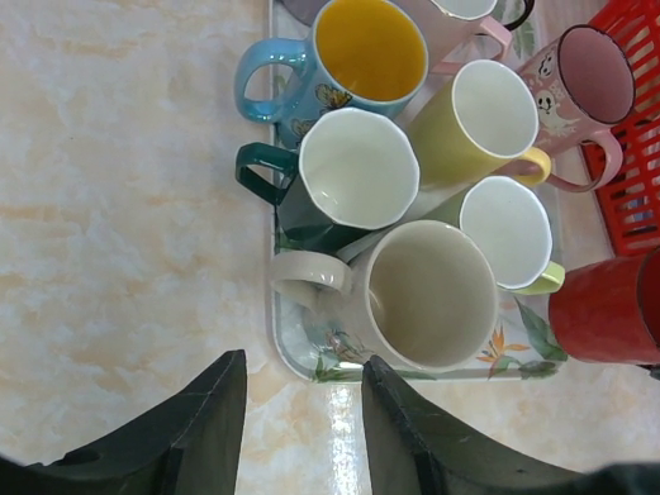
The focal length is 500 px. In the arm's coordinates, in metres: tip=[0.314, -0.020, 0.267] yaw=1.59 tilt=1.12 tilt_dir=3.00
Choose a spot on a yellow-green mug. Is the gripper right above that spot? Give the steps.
Yellow-green mug: at (498, 212)
Spot straight below the gripper: (199, 397)
Gap right in the picture ≈ 0.198 m
Gap up in the picture ≈ 0.134 m
Picture right, in the arm's axes = (cos(yaw), sin(yaw)) = (cos(1.59), sin(1.59)) = (-0.019, 1.000)
Picture up, in the arm's axes = (-sin(yaw), cos(yaw)) = (-1.000, -0.019)
Move = gap right * picture right + gap up * picture up = 0.198 * (-0.019, 1.000) + 0.134 * (-1.000, -0.019) = (-0.138, 0.195) m
Target = tip + move = (0.314, -0.020) + (-0.138, 0.195) = (0.176, 0.175) m
Distance to move = sqrt((-0.138)^2 + 0.195^2) = 0.239 m
Lined up (within 0.02 m)? 0.239 >= 0.02, so no
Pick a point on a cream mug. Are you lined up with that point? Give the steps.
Cream mug: at (413, 303)
Spot straight below the gripper: (199, 397)
Gap right in the picture ≈ 0.148 m
Gap up in the picture ≈ 0.071 m
Picture right, in the arm's axes = (cos(yaw), sin(yaw)) = (cos(1.59), sin(1.59)) = (-0.019, 1.000)
Picture up, in the arm's axes = (-sin(yaw), cos(yaw)) = (-1.000, -0.019)
Move = gap right * picture right + gap up * picture up = 0.148 * (-0.019, 1.000) + 0.071 * (-1.000, -0.019) = (-0.074, 0.147) m
Target = tip + move = (0.314, -0.020) + (-0.074, 0.147) = (0.240, 0.127) m
Distance to move = sqrt((-0.074)^2 + 0.147^2) = 0.165 m
Lined up (within 0.02 m)? 0.165 >= 0.02, so no
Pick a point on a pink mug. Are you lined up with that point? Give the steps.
Pink mug: at (579, 81)
Spot straight below the gripper: (199, 397)
Gap right in the picture ≈ 0.271 m
Gap up in the picture ≈ 0.247 m
Picture right, in the arm's axes = (cos(yaw), sin(yaw)) = (cos(1.59), sin(1.59)) = (-0.019, 1.000)
Picture up, in the arm's axes = (-sin(yaw), cos(yaw)) = (-1.000, -0.019)
Move = gap right * picture right + gap up * picture up = 0.271 * (-0.019, 1.000) + 0.247 * (-1.000, -0.019) = (-0.252, 0.266) m
Target = tip + move = (0.314, -0.020) + (-0.252, 0.266) = (0.062, 0.246) m
Distance to move = sqrt((-0.252)^2 + 0.266^2) = 0.366 m
Lined up (within 0.02 m)? 0.366 >= 0.02, so no
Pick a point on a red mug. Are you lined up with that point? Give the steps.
Red mug: at (625, 309)
Spot straight below the gripper: (199, 397)
Gap right in the picture ≈ 0.290 m
Gap up in the picture ≈ 0.063 m
Picture right, in the arm's axes = (cos(yaw), sin(yaw)) = (cos(1.59), sin(1.59)) = (-0.019, 1.000)
Picture up, in the arm's axes = (-sin(yaw), cos(yaw)) = (-1.000, -0.019)
Move = gap right * picture right + gap up * picture up = 0.290 * (-0.019, 1.000) + 0.063 * (-1.000, -0.019) = (-0.069, 0.289) m
Target = tip + move = (0.314, -0.020) + (-0.069, 0.289) = (0.245, 0.269) m
Distance to move = sqrt((-0.069)^2 + 0.289^2) = 0.297 m
Lined up (within 0.02 m)? 0.297 >= 0.02, so no
